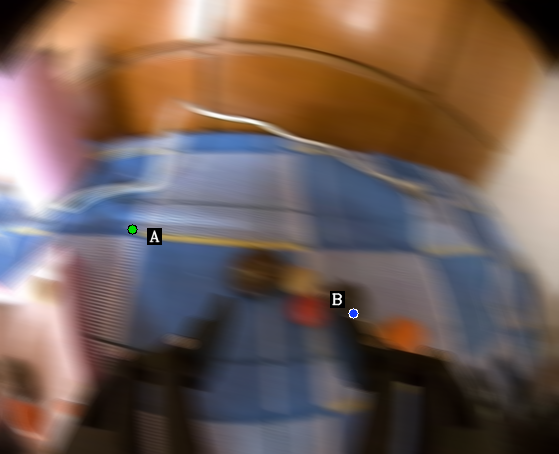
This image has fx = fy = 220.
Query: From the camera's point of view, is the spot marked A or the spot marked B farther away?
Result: The spot marked A.
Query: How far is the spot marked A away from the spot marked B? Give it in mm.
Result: About 221 mm.
